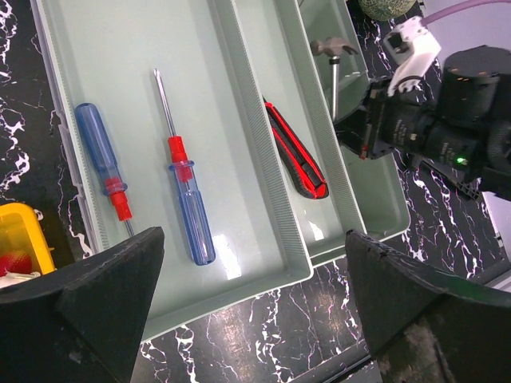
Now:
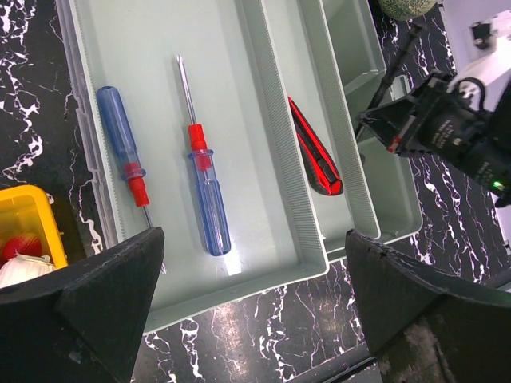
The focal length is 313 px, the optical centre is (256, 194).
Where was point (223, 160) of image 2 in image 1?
[204, 171]
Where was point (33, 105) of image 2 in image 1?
[19, 123]
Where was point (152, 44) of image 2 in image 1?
[129, 59]
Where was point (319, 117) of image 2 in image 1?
[302, 122]
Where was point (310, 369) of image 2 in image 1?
[307, 370]
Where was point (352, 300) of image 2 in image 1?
[347, 300]
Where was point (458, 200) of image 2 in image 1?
[448, 195]
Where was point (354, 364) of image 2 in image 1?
[352, 363]
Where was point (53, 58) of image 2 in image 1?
[37, 75]
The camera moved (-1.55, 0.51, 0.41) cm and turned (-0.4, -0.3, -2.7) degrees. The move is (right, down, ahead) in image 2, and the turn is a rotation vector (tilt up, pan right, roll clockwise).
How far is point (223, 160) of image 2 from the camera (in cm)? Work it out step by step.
In image 1: (204, 171)
Lens distortion: small
With the camera's turn undone = (204, 171) rotated by (0.4, 0.3, 2.7) degrees = (207, 166)
Parallax in x = 207 − 223 = -16 px
Pixels from centre = 207 − 256 = -49 px
Depth = (focal length × move right − pixels from centre × move ahead) ÷ parallax = (313 × (-1.55) − (-49) × 0.41) ÷ (-16) = (-485.15 − (-20.09)) ÷ (-16) = -465.06 ÷ (-16) = 29.1 cm
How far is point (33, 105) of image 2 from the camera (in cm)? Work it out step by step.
In image 1: (19, 123)
Lens distortion: small
With the camera's turn undone = (19, 123) rotated by (0.4, 0.3, 2.7) degrees = (25, 110)
Parallax in x = 25 − 33 = -8 px, too small to triangulate
Depth ≈ 41.9 cm
